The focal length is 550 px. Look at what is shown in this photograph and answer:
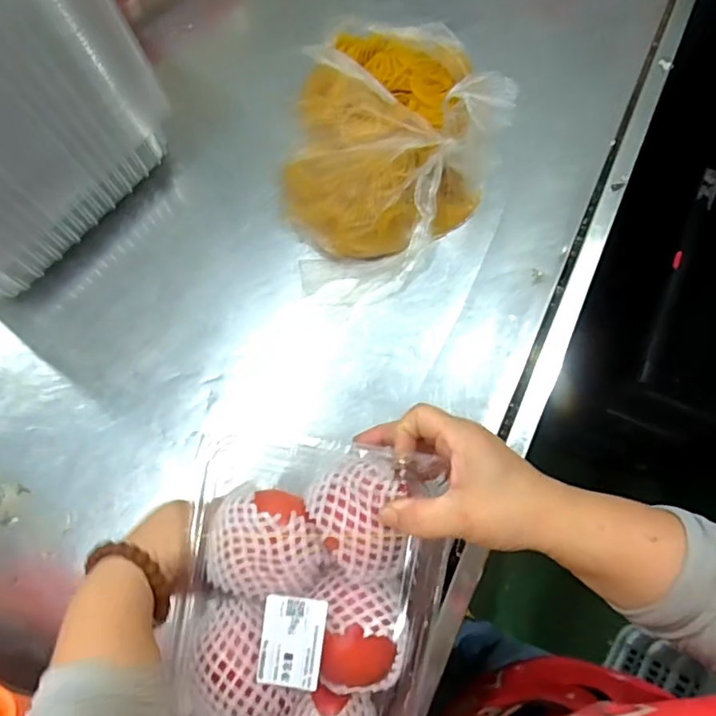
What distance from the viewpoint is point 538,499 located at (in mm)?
329

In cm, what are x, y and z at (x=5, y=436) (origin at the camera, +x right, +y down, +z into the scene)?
(-32.8, 7.3, 51.3)

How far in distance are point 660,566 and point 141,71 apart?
541 mm

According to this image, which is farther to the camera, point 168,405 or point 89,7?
point 168,405

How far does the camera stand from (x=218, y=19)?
0.650 m

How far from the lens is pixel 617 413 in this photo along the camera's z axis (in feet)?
3.388

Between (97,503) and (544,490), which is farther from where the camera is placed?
(97,503)

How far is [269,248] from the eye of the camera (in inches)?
22.01

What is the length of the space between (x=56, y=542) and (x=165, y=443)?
0.420ft

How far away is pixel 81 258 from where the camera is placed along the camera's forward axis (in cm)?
57.0

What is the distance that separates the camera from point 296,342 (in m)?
0.528

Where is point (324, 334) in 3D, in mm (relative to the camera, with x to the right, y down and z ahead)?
(-32, -23, 528)

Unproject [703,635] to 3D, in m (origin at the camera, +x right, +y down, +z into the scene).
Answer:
(0.194, 0.156, 0.309)

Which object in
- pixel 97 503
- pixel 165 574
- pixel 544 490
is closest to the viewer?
pixel 544 490

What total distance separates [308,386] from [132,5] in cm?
54.6

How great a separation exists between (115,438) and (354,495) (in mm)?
264

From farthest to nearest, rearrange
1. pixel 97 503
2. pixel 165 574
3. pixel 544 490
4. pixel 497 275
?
pixel 497 275 > pixel 97 503 > pixel 165 574 > pixel 544 490

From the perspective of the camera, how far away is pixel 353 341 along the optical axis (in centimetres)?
52.5

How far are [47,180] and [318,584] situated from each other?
40.2 centimetres

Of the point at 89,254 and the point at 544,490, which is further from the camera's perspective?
the point at 89,254

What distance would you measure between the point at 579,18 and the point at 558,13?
27 millimetres

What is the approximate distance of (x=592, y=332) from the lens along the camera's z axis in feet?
3.383

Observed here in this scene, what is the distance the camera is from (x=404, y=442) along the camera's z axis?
0.372 metres
